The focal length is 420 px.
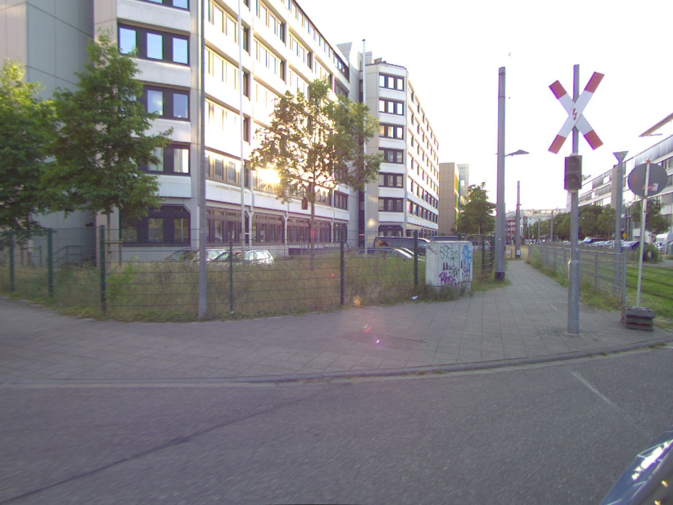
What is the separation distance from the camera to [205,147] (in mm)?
7679

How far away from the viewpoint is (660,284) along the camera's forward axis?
14243 millimetres

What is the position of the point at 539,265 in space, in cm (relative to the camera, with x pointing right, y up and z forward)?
(1156, -72, 2447)

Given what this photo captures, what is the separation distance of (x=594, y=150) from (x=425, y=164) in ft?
226

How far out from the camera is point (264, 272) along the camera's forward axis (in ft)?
33.5

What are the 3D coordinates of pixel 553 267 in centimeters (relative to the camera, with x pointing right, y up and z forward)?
(1004, -68, 1991)

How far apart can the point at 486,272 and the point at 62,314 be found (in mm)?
12534

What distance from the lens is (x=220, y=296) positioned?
28.1 ft

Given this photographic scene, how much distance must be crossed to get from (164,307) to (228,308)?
128 centimetres

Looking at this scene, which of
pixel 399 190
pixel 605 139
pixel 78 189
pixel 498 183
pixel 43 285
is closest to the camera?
pixel 605 139

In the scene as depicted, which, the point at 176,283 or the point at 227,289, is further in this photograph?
the point at 227,289

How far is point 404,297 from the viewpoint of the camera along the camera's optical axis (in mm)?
10293

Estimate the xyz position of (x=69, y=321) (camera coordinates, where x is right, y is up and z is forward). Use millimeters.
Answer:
(-4778, -1192, 7241)

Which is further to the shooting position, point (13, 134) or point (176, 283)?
point (13, 134)

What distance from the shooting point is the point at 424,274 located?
438 inches

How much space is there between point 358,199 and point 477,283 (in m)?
44.8

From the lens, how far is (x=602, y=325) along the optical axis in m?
7.79

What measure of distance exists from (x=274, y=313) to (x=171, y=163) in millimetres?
19184

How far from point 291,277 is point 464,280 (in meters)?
5.41

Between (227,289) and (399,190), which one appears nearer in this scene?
(227,289)

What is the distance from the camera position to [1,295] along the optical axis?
10504mm

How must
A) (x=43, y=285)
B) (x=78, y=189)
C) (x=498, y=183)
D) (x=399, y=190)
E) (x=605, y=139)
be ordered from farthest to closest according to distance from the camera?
1. (x=399, y=190)
2. (x=498, y=183)
3. (x=78, y=189)
4. (x=43, y=285)
5. (x=605, y=139)

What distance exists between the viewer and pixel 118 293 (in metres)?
9.32
